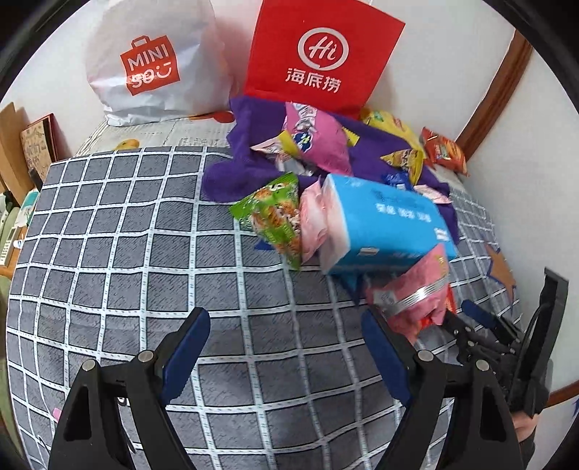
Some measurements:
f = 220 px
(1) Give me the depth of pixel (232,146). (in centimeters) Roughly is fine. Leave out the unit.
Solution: 25
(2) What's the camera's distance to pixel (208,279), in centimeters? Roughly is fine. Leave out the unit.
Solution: 18
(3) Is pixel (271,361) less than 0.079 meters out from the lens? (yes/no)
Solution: no
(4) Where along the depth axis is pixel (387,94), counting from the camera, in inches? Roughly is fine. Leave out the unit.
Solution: 16
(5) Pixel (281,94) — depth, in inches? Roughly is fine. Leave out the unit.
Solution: 13
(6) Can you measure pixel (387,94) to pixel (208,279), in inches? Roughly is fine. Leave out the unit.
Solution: 23
